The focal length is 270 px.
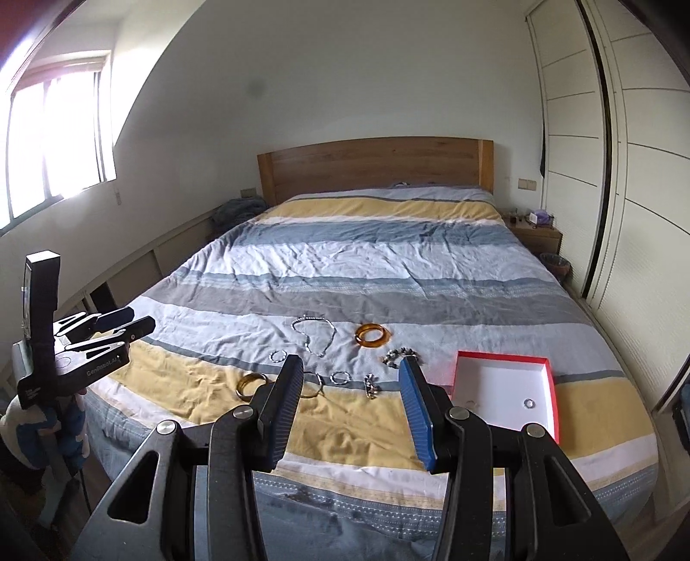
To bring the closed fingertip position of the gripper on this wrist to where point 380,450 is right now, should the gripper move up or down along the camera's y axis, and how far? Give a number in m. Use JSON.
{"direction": "down", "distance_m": 0.217}

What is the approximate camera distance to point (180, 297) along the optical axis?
869 millimetres

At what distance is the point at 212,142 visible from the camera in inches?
71.99

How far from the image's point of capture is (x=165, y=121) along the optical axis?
1305 mm

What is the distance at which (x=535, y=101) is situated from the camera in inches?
50.13

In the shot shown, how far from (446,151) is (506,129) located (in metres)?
0.559

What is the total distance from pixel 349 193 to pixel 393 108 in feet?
2.539

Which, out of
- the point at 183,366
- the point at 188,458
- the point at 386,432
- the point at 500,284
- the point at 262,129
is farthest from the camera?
the point at 262,129

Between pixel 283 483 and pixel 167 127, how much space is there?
88.28 inches

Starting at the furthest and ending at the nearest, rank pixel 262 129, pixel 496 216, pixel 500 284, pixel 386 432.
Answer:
1. pixel 262 129
2. pixel 496 216
3. pixel 500 284
4. pixel 386 432

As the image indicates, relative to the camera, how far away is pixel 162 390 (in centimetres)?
49.3

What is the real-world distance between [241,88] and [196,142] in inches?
24.13

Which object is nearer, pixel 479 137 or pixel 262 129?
pixel 479 137

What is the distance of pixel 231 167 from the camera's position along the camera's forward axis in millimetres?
2033

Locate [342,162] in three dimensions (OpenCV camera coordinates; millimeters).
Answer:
(-68, -999, 1849)

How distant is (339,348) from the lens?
1.976 ft

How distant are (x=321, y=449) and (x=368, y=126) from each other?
6.615 ft

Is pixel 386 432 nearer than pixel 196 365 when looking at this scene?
Yes

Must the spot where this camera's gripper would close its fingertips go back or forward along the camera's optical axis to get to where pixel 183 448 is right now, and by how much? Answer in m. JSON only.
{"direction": "back", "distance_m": 0.069}

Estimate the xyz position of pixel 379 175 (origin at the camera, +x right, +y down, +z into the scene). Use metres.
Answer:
(0.210, -0.887, 1.846)

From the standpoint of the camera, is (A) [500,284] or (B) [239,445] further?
(A) [500,284]

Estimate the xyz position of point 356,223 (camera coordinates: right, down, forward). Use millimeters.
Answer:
(31, -387, 1422)

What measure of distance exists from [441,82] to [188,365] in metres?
2.219

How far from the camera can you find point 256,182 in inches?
82.41

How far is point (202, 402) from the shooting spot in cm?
47.1

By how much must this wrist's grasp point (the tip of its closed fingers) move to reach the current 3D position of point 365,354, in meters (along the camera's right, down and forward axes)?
(0.031, 0.097, 0.449)

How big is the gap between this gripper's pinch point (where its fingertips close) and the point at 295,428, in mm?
362
